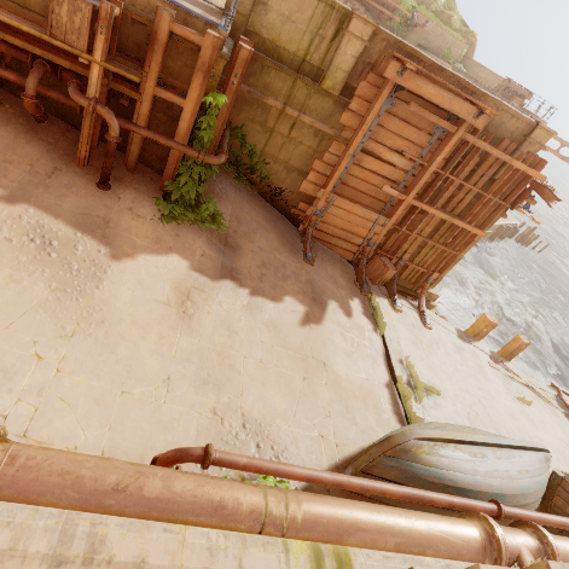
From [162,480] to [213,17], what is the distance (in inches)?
291

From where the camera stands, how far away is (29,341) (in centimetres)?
466

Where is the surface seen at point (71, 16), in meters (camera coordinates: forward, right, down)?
(5.42, -3.04, -3.82)

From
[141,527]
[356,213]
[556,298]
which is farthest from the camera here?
[556,298]

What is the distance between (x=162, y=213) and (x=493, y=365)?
37.2ft

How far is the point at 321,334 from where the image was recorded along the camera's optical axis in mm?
7932

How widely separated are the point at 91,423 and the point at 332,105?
7952 mm

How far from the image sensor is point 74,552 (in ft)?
7.49

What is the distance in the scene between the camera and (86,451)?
4.21 m

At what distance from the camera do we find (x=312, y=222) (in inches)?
396

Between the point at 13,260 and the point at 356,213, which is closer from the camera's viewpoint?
the point at 13,260

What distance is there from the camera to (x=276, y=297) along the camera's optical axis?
799 cm

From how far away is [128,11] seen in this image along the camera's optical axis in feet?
19.5

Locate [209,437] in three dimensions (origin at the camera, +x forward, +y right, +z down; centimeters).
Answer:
(516, -102, 206)

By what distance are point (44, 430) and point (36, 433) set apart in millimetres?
73

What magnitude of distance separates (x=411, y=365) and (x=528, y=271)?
30598 millimetres

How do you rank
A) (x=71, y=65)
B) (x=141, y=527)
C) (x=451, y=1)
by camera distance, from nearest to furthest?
(x=141, y=527) < (x=71, y=65) < (x=451, y=1)

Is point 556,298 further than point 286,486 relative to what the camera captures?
Yes

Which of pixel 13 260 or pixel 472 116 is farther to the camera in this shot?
pixel 472 116

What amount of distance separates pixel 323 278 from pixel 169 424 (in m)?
5.48

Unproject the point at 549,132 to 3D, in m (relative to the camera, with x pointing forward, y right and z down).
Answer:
(9.56, 6.34, -3.66)

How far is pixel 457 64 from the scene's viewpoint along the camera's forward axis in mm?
28499

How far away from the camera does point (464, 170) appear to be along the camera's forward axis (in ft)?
31.9
